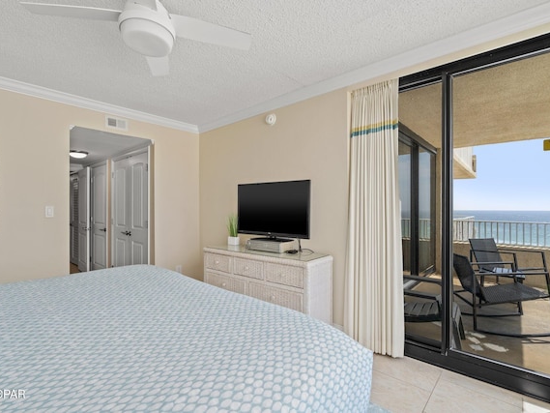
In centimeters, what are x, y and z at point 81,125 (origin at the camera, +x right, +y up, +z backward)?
(-217, 91, -314)

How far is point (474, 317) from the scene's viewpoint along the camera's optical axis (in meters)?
2.43

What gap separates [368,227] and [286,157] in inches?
46.8

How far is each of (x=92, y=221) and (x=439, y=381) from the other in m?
5.67

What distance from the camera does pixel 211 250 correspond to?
3202 mm

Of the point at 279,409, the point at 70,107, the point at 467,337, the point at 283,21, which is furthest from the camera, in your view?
the point at 70,107

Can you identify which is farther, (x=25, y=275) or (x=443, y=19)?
(x=25, y=275)

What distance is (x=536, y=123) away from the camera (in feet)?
6.78

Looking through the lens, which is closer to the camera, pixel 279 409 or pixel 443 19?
pixel 279 409

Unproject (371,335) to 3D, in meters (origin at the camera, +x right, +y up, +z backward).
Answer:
(0.82, -1.09, -2.47)

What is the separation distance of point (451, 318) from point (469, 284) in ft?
1.06

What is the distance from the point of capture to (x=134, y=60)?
2.30m

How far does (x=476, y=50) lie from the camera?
81.8 inches

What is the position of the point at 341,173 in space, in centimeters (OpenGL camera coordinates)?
(62, 31, -271)

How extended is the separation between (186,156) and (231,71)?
185 centimetres

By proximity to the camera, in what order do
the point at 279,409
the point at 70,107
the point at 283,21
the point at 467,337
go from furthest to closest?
1. the point at 70,107
2. the point at 467,337
3. the point at 283,21
4. the point at 279,409

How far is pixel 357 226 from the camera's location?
8.40 feet

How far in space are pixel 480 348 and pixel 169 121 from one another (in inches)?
162

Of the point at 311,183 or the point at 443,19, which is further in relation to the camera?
the point at 311,183

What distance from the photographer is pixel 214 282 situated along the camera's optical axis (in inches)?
124

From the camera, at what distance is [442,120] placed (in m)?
2.25

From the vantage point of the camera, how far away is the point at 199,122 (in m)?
4.02

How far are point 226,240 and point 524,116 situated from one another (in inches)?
125
